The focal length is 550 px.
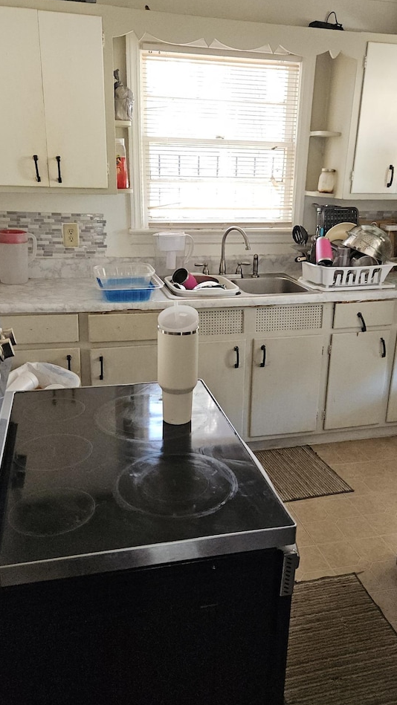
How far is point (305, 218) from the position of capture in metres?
3.59

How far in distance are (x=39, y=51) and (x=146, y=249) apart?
1154 mm

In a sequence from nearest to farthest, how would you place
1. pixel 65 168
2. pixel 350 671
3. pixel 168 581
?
pixel 168 581
pixel 350 671
pixel 65 168

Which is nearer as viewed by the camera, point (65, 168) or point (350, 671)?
point (350, 671)

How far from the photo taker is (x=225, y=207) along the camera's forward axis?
3.43 metres

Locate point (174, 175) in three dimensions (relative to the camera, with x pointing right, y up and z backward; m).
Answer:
(-0.14, 1.05, -3.30)

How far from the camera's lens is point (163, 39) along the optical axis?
113 inches

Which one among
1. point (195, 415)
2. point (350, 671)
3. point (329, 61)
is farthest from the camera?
point (329, 61)

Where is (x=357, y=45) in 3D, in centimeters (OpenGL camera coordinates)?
(88, 170, -307)

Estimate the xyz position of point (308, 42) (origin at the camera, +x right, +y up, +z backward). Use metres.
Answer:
(0.62, 1.75, -3.11)

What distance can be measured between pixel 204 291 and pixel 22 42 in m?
1.45

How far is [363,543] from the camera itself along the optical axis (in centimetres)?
246

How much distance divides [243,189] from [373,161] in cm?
78

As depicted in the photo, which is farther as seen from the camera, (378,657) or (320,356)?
(320,356)

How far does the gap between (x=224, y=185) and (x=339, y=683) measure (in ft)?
8.73

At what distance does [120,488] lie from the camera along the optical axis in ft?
3.76

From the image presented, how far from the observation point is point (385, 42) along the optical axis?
3083mm

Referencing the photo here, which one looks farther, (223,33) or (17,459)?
(223,33)

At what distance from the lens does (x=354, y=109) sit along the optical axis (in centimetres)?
314

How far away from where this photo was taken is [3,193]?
3.05 meters

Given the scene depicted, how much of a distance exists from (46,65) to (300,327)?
72.0 inches

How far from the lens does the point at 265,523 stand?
105 cm

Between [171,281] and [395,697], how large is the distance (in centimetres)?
218
